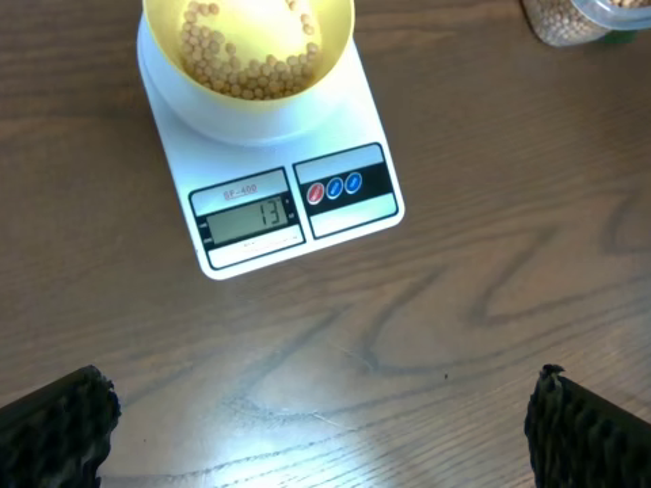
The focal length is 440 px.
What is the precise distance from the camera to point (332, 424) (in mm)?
318

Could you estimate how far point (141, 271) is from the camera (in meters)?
0.30

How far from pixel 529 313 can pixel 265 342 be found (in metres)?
0.21

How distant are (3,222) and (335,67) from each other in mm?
239

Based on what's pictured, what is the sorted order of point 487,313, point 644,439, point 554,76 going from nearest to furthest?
point 644,439 < point 487,313 < point 554,76

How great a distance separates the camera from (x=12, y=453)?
0.223 ft

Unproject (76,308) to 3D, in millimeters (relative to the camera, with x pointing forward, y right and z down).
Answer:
(293, -166, 43)

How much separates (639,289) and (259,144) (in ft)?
1.13

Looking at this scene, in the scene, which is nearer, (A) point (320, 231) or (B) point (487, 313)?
(A) point (320, 231)

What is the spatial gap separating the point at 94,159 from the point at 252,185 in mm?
112

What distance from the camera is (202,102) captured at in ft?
0.83

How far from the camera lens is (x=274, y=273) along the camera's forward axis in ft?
1.05

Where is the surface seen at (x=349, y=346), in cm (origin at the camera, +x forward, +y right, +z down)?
(32.6, 1.7, 7.5)

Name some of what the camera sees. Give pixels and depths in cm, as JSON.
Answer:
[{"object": "yellow bowl", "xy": [160, 39], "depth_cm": 24.5}, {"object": "white scale", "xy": [282, 216], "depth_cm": 30.7}]

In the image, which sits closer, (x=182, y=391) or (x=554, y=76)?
(x=182, y=391)

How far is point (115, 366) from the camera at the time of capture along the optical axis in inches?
11.56

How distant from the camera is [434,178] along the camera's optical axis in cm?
35.2

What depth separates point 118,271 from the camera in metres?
0.30
